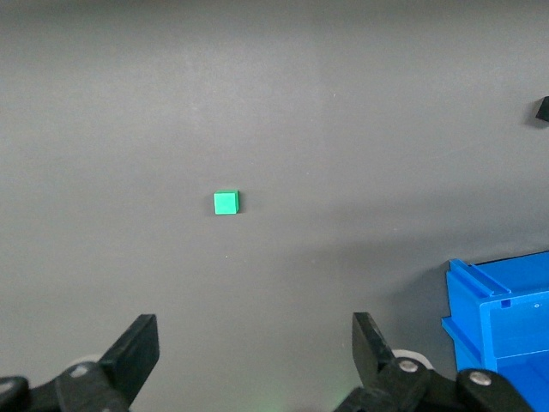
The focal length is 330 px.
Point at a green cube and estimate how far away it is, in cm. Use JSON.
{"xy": [226, 199], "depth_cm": 56.2}
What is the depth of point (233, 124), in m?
0.562
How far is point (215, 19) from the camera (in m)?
0.527
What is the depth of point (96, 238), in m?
0.614
